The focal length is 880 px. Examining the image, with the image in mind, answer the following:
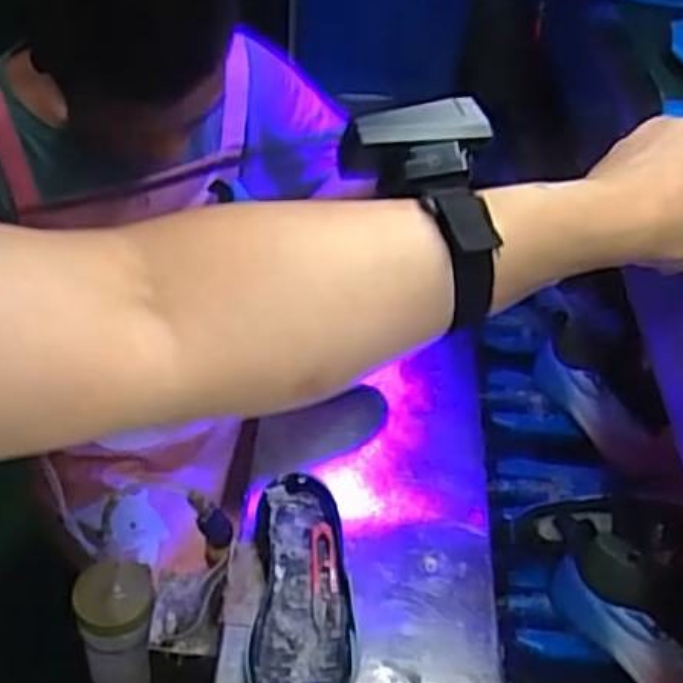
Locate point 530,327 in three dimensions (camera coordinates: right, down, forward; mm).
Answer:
(252, -18, 1188)

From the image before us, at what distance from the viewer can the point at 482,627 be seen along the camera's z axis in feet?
2.57

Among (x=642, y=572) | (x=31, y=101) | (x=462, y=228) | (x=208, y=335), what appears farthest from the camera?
(x=31, y=101)

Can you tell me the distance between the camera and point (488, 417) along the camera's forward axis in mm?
1042

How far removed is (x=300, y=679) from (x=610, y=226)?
0.47m

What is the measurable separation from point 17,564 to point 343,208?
1529mm

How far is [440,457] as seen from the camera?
0.94 metres

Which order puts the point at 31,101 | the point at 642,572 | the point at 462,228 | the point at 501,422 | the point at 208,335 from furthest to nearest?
the point at 501,422 > the point at 31,101 > the point at 642,572 > the point at 462,228 > the point at 208,335

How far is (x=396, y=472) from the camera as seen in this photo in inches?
35.75

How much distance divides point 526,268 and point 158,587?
0.58 m

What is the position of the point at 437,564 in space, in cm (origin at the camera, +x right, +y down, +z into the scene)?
(9.0, 21.0, 82.7)

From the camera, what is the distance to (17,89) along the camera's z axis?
891mm

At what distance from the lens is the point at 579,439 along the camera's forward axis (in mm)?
1017

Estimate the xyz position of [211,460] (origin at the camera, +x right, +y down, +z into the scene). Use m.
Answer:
(-0.167, 0.153, 1.113)

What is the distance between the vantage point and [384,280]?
374mm

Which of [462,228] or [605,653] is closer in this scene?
[462,228]

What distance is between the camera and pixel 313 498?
0.83 meters

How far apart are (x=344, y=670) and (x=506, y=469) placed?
0.33m

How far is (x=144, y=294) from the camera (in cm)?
34.1

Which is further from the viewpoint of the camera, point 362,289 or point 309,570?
point 309,570

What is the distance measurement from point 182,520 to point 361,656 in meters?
0.38

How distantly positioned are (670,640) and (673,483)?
0.24 metres

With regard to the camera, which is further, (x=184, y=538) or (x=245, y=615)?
(x=184, y=538)
